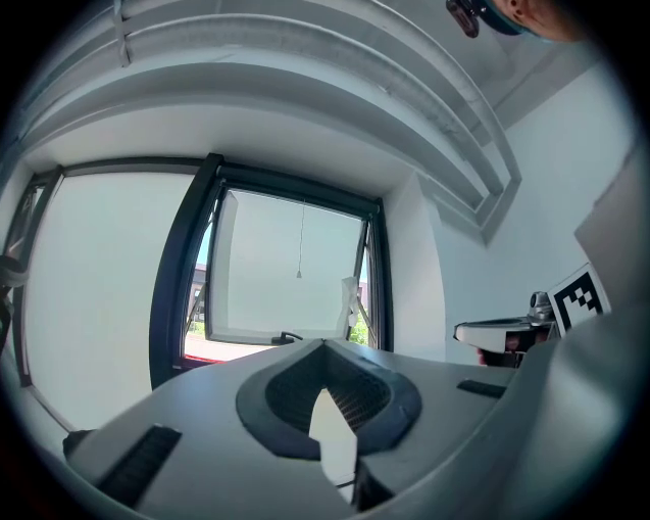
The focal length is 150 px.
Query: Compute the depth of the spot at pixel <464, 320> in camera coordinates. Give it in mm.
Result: 475
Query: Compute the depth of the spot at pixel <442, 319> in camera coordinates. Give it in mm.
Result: 439
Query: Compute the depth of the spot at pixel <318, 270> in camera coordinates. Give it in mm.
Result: 856
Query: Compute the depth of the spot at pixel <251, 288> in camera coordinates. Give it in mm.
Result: 741
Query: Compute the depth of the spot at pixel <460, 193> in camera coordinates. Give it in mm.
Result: 767
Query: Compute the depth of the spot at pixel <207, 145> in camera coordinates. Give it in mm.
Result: 499
